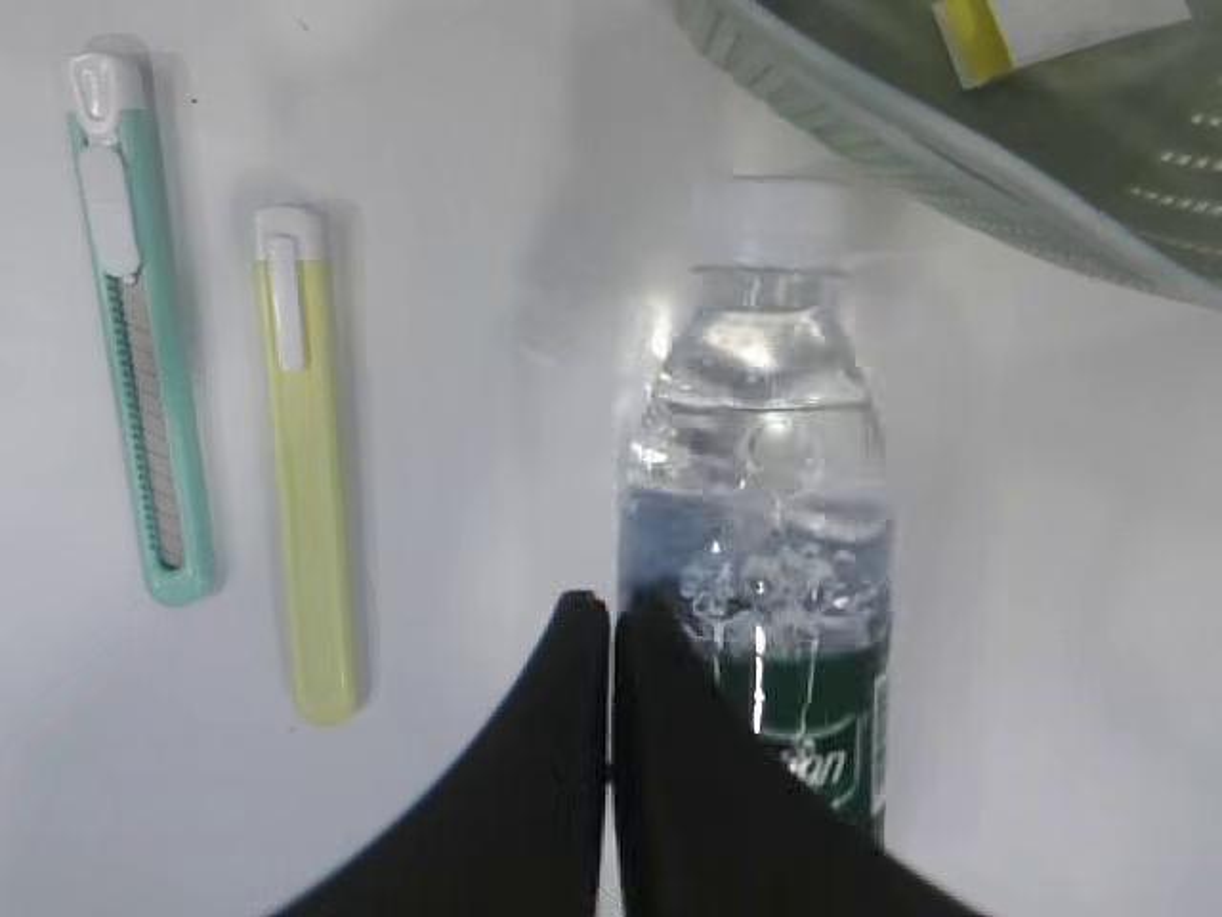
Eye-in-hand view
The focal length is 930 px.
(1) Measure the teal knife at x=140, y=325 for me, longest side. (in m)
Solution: About 0.127 metres.
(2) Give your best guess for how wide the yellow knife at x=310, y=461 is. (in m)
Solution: About 0.015 metres.
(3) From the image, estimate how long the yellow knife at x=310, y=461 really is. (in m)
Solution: About 0.127 metres.
